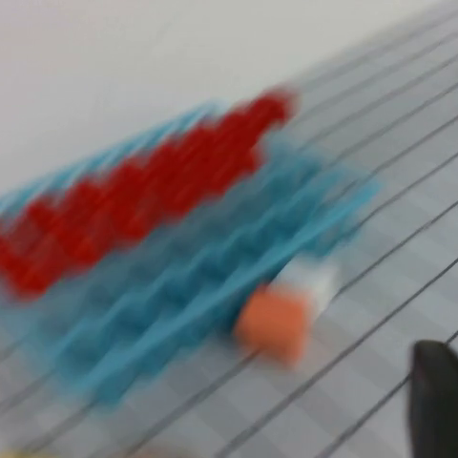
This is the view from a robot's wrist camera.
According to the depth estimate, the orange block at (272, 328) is 36.5 cm from the camera.
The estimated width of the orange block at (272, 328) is 4.6 cm.
